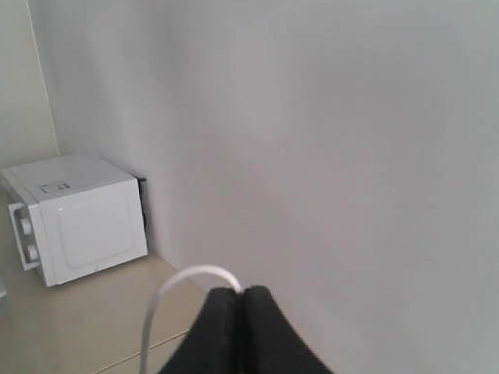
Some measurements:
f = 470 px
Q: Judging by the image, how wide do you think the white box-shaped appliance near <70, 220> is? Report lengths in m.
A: 0.351 m
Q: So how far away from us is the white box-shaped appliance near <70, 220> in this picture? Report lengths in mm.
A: 1264 mm
